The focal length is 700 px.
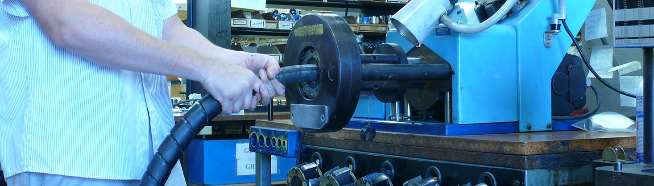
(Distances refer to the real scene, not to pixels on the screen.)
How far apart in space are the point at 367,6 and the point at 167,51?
452cm

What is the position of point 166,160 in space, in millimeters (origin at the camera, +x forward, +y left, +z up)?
(1142, 259, -109)

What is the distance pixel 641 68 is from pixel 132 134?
179 cm

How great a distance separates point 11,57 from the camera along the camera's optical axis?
3.80 ft

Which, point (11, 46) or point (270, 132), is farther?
point (270, 132)

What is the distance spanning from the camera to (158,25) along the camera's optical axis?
1356 millimetres

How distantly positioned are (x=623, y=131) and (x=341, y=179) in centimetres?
70

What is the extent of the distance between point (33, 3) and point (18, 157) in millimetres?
261

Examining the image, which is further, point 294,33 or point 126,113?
point 294,33

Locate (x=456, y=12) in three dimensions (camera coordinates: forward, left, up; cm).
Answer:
(172, -32, 20)

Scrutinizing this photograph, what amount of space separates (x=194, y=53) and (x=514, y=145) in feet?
2.09

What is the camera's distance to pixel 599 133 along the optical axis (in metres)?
1.62

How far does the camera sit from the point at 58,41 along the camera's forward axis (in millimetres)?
1069

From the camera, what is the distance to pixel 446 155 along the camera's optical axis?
1.50 metres

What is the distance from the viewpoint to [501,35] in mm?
1638

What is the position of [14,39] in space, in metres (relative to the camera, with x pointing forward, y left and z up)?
(1.15, 0.50, 0.09)

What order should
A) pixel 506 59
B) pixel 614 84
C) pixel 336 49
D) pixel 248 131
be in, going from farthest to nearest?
pixel 248 131, pixel 614 84, pixel 506 59, pixel 336 49

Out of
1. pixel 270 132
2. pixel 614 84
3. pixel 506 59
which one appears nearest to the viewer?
pixel 506 59

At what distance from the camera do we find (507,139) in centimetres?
141

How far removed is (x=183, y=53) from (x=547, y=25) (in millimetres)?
964

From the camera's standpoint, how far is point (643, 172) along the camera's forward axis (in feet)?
3.72

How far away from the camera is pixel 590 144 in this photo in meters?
1.44

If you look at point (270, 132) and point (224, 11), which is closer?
point (270, 132)
